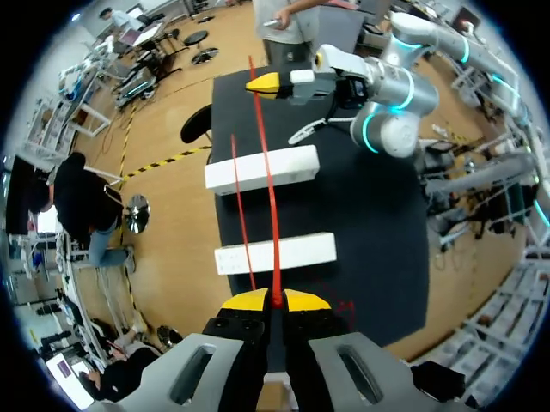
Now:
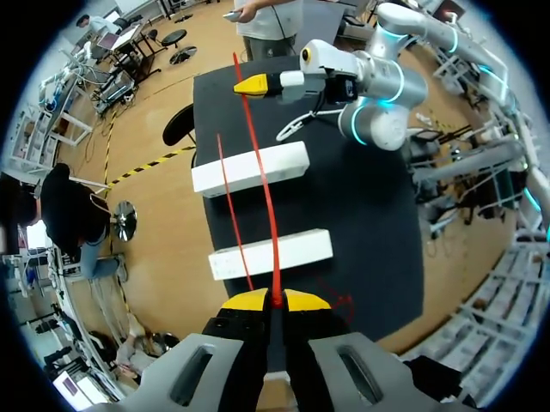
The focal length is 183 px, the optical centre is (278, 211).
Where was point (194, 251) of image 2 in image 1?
[204, 247]
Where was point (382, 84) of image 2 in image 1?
[392, 88]
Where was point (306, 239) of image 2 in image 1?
[309, 241]
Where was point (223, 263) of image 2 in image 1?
[228, 258]
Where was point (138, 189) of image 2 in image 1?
[153, 184]
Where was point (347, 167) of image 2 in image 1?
[358, 174]
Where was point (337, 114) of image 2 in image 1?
[349, 122]
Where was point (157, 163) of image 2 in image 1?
[174, 160]
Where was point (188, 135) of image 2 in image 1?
[205, 134]
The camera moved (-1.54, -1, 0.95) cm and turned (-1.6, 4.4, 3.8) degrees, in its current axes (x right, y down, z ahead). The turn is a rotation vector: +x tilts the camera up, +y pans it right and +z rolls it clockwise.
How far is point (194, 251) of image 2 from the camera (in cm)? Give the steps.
Same point in image 1: (204, 247)
Lens distortion: too large to triangulate
Estimated depth ≈ 125.5 cm
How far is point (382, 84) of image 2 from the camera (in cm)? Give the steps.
Same point in image 1: (392, 88)
Lens distortion: too large to triangulate
Estimated depth ≈ 22.2 cm
